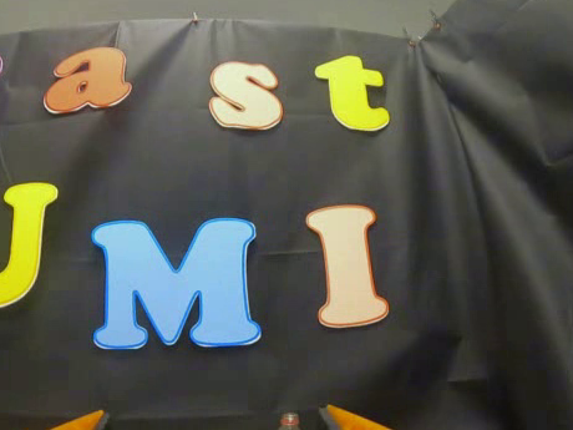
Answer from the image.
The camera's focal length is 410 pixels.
<question>depth from camera for point (77, 259)
Give it in meters. No need to be exact. Leave out the unit.</question>
<answer>0.78</answer>
<question>Give the depth of point (505, 133) relative to the camera. Give it in meters. No need to be exact. Leave out the unit.</question>
<answer>0.91</answer>
<question>what's the real distance point (288, 145) to point (77, 259)
Give it in meters. No need to be exact. Leave out the unit.</question>
<answer>0.59</answer>
<question>quick check: point (11, 167) or point (481, 156) closer to cam?</question>
<answer>point (11, 167)</answer>
<question>How far from the camera would you say point (288, 145) is in meters? No need to be exact. Leave out the unit.</question>
<answer>0.99</answer>
<question>Point (449, 21) — depth in meters? No need to be exact. Leave out the unit.</question>
<answer>1.14</answer>
<question>Please give distance of point (449, 21) from point (262, 57). Give it in meters. No need to be exact. Leave out the unit.</question>
<answer>0.67</answer>
<question>How far off is point (262, 57) from whoever took this picture in meters? No need to be exact. Leave out the unit.</question>
<answer>1.10</answer>
